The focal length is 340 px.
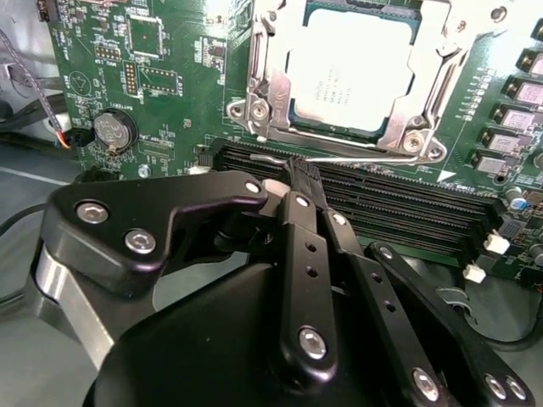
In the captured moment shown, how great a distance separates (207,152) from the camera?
162 millimetres

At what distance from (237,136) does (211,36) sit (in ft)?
0.154

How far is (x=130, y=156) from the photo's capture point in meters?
0.191

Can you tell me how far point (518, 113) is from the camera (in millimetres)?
129

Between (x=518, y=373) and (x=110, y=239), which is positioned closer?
(x=110, y=239)

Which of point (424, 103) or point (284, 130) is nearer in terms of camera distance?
point (424, 103)

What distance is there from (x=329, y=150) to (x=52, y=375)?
0.142 meters

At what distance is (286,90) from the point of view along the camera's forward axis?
0.144 metres

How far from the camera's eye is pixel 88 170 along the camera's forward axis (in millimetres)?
195

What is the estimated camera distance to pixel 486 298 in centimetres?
17.3

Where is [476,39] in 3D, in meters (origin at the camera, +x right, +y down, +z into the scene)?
(0.077, -0.060, 0.124)

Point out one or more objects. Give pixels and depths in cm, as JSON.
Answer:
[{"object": "locking lever", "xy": [356, 158], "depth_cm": 15.9}, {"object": "cpu cover", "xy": [270, 80], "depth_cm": 14.4}, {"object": "green motherboard", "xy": [170, 85], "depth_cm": 16.2}]

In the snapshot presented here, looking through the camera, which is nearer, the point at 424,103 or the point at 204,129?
the point at 424,103

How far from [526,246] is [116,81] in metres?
0.223

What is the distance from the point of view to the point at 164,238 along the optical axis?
7.6 cm

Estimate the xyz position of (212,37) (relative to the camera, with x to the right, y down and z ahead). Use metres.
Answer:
(-0.025, -0.072, 0.146)

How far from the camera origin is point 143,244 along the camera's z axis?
0.073m

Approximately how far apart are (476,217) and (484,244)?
0.046 feet
